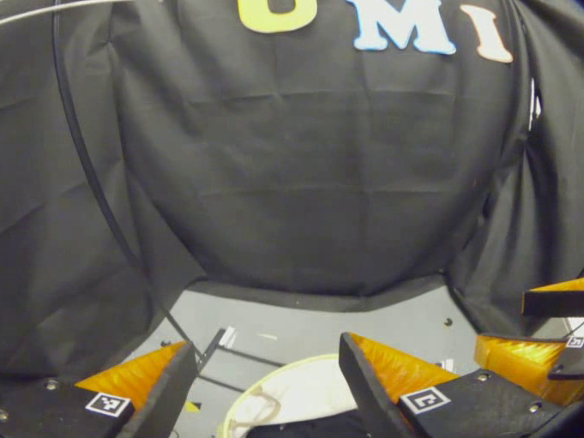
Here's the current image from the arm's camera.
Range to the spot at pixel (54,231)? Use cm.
62.9 centimetres
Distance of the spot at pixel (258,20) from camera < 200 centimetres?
Yep
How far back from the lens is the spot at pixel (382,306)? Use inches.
43.2 inches
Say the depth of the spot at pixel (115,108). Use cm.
78.1 centimetres
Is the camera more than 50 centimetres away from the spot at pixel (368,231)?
Yep
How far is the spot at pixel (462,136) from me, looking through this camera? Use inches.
31.7 inches
